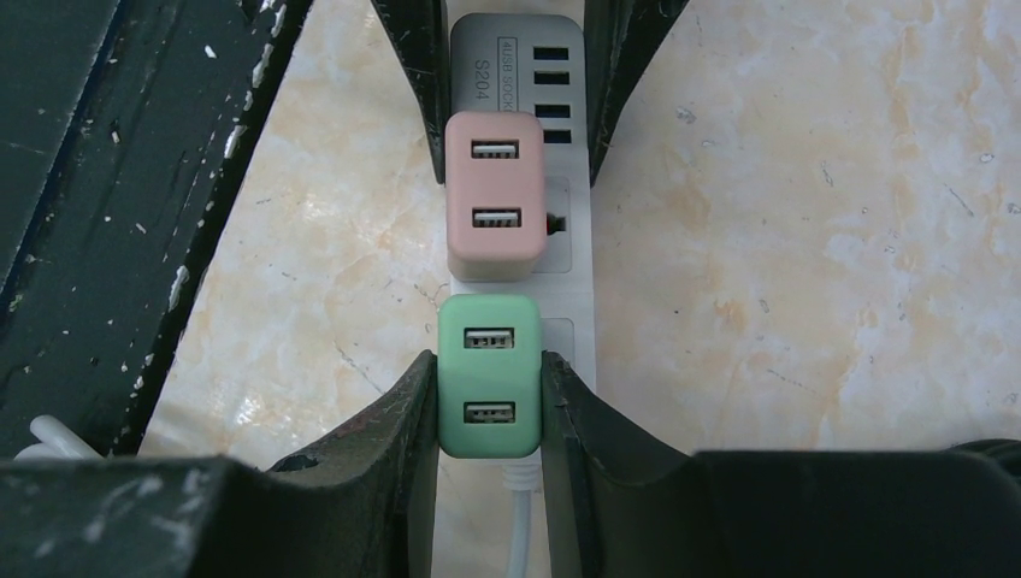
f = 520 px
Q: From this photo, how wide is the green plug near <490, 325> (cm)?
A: 2.4 cm
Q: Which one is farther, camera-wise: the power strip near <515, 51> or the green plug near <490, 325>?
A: the power strip
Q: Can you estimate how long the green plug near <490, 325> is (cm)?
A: 3.9 cm
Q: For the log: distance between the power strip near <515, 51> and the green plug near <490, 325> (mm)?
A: 110 mm
